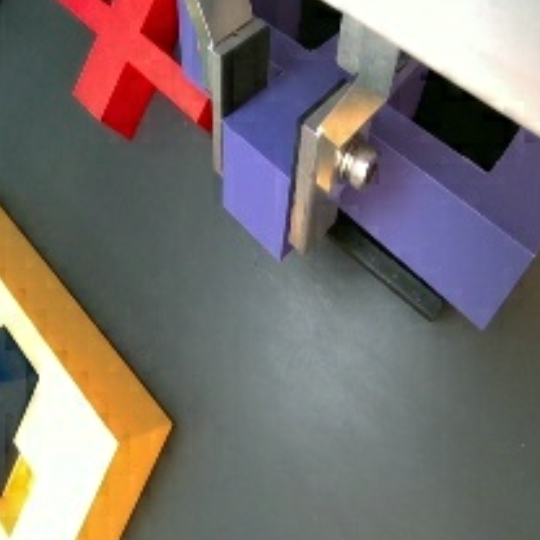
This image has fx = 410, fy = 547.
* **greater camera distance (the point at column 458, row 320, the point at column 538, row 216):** The point at column 458, row 320
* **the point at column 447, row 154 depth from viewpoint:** 14.9 cm
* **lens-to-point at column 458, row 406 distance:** 20.0 cm
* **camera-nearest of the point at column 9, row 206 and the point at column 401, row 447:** The point at column 401, row 447
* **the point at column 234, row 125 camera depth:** 14.4 cm
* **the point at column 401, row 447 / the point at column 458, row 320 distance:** 5.5 cm
